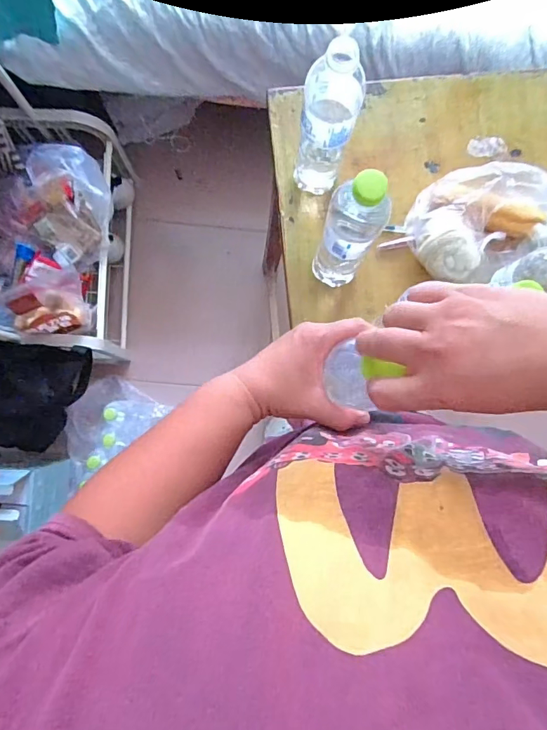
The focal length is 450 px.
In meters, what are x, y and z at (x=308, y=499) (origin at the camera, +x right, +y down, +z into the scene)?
(0.020, 0.076, 0.258)

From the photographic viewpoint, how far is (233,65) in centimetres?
105.0

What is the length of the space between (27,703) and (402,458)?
241 millimetres

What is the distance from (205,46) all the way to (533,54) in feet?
2.42

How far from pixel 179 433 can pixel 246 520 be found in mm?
135

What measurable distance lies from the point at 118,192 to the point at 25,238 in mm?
314

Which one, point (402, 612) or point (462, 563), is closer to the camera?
point (402, 612)

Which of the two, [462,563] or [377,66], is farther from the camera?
[377,66]

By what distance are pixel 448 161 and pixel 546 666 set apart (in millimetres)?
658

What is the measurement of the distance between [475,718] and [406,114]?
0.72m

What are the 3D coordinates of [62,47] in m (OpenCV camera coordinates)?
(-0.479, -0.720, 1.033)

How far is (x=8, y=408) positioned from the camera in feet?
3.93

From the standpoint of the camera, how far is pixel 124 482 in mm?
351

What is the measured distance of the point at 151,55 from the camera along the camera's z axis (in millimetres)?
1042

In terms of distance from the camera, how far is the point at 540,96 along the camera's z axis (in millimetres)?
674

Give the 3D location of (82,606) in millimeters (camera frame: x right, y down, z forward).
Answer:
(-92, 116, 218)

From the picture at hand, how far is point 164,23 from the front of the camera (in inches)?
38.75

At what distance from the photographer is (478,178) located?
1.890ft

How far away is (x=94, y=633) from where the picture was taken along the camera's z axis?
19.8cm

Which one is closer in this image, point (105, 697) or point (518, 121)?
point (105, 697)

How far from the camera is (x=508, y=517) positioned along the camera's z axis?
0.24 m

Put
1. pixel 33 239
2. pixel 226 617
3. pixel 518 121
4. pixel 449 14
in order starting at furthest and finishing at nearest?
pixel 33 239, pixel 449 14, pixel 518 121, pixel 226 617

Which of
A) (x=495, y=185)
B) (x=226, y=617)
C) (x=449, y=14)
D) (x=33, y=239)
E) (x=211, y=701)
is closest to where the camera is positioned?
(x=211, y=701)
